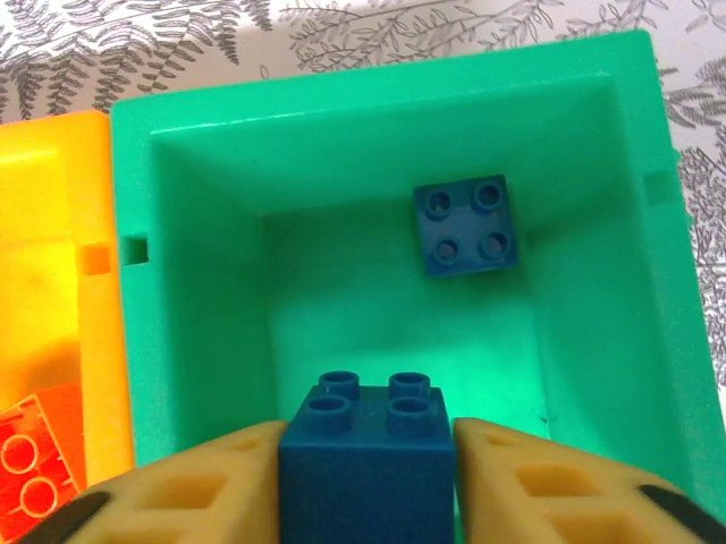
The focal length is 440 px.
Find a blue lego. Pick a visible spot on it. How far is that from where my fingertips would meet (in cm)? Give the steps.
Where the fingertips would meet: pixel (371, 440), depth ≈ 9.3 cm
Blue lego: pixel (369, 470), depth ≈ 7.6 cm
Ahead = object depth − fingertip depth = 7.6 − 9.3 = -1.7 cm
Right of the fingertips ≈ -0.1 cm
Down from the fingertips ≈ -0.1 cm
Straight-line distance = √(ahead² + right² + down²) = √((-1.7)² + (-0.1)² + (-0.1)²) = 1.7 cm
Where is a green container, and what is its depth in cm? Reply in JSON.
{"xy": [182, 228], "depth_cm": 10.5}
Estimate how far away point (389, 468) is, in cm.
7.6
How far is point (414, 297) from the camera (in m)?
0.166
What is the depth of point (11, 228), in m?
0.147
